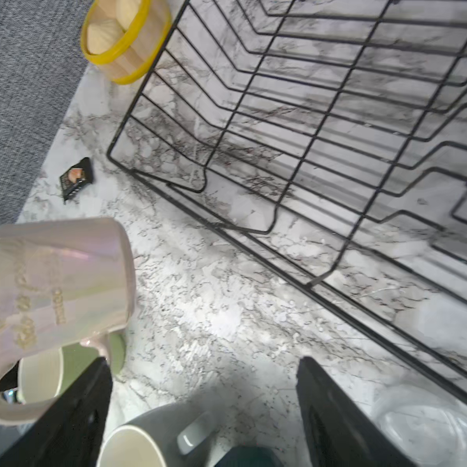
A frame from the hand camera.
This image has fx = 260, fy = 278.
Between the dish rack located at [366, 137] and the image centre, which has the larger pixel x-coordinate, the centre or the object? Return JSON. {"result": "the object"}
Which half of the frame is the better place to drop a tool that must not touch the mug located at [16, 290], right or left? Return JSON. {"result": "right"}
